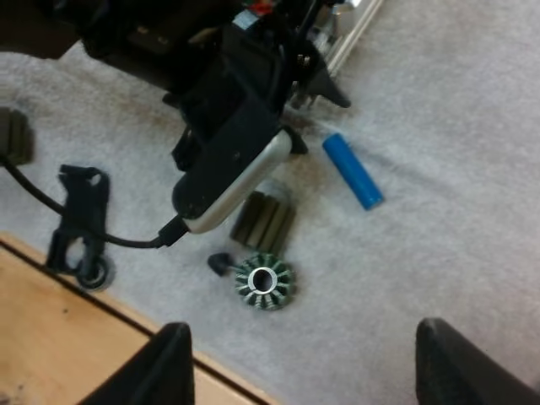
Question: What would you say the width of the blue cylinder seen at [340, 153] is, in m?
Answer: 0.017

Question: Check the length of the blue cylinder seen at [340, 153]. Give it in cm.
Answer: 6.6

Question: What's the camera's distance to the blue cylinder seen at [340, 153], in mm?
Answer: 405

